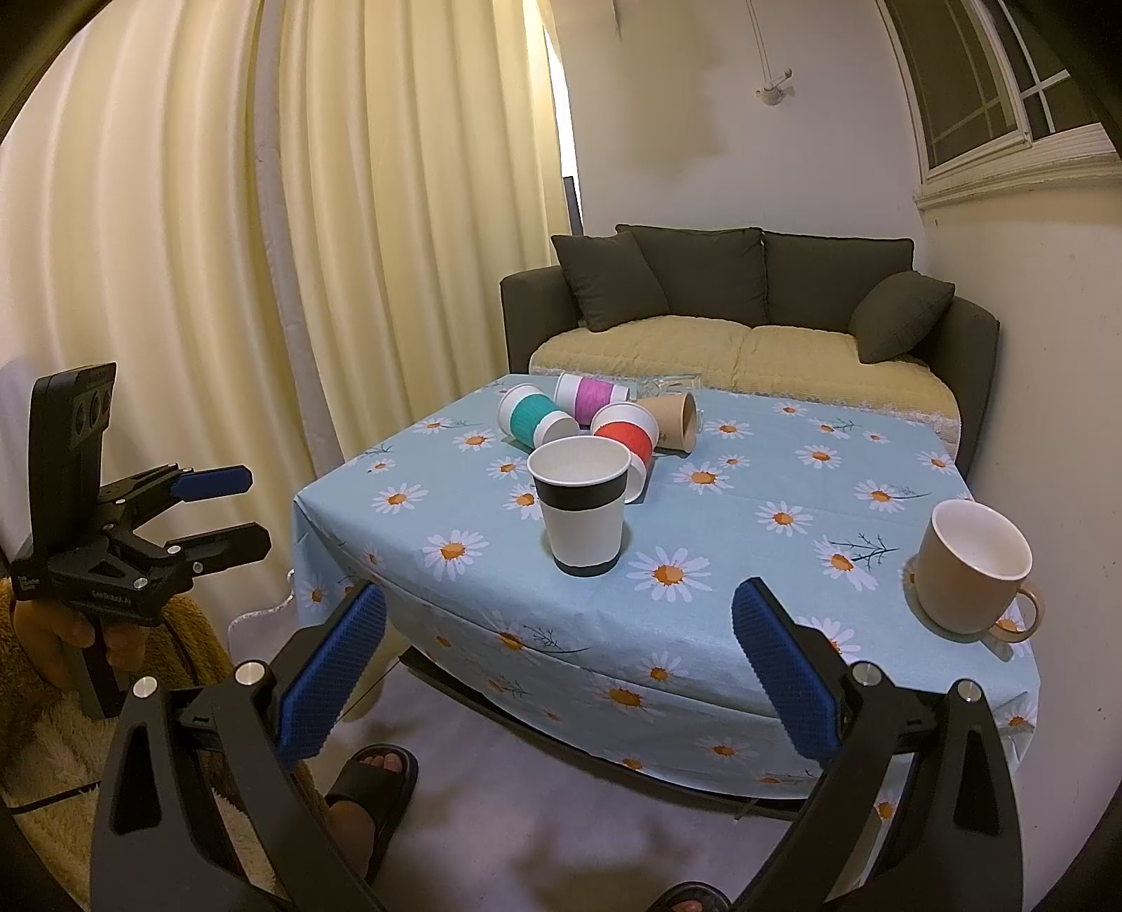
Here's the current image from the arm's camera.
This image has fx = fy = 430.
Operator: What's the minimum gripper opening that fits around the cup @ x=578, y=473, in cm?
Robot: approximately 5.8 cm
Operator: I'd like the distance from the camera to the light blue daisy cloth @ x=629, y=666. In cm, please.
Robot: approximately 27.9 cm
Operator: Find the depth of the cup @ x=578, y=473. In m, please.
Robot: approximately 0.294 m
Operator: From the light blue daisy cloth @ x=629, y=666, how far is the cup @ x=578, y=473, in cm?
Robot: approximately 14.3 cm
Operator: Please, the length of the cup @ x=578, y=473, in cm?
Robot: approximately 10.7 cm
